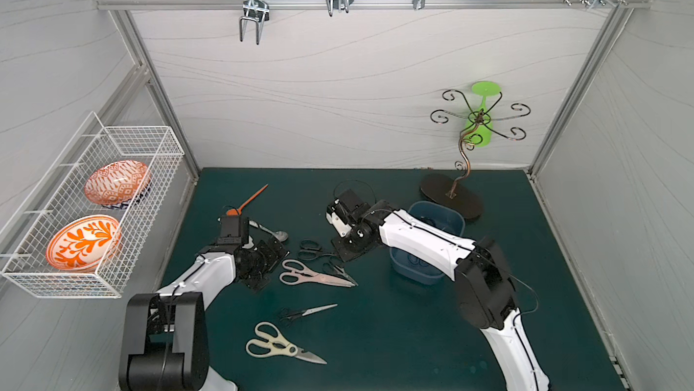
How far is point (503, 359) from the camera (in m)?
0.641
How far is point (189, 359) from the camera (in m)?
0.450
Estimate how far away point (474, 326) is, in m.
0.607
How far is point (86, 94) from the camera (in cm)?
76.8
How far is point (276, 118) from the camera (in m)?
1.096
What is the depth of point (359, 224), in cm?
71.7
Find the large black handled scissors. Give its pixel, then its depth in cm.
(313, 251), 102.9 cm
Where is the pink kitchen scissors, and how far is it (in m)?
(294, 272), 0.984 m
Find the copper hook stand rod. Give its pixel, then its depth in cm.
(479, 120), 91.6 cm
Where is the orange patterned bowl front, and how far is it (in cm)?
(84, 243), 64.6 cm
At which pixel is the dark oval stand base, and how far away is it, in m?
(465, 201), 1.128 m
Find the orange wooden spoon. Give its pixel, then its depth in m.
(254, 196), 1.162 m
